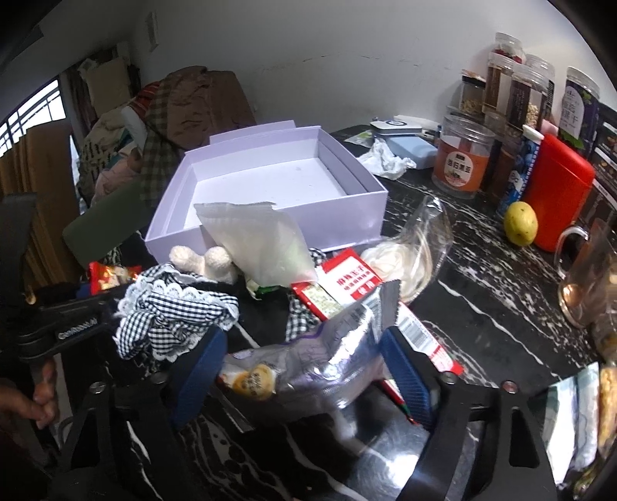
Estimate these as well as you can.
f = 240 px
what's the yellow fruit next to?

the red container

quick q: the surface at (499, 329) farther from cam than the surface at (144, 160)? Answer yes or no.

No

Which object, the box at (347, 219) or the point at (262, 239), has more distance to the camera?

box

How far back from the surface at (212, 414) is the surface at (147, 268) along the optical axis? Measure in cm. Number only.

9.9

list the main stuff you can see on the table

A lavender bin, a silvery snack packet, a red and white package, black-and-white checked fabric with lace, a yellow fruit, jars and a red container.

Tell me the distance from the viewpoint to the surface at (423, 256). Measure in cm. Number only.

18.0

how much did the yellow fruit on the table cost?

can't tell from the photo

